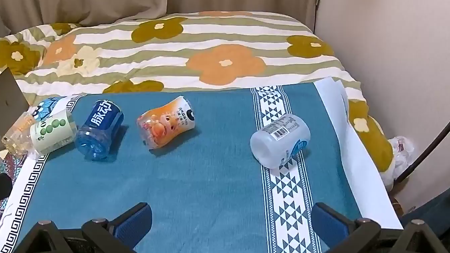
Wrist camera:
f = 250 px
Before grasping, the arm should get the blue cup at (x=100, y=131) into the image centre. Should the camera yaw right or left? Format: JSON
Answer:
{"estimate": "left"}
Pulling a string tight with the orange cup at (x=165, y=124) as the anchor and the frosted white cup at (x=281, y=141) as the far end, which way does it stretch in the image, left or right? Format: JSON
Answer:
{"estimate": "right"}
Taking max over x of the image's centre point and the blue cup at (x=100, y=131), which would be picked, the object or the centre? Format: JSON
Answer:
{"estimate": "the centre"}
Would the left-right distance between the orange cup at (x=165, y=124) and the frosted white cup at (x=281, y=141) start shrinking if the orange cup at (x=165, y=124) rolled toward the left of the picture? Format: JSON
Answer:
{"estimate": "no"}
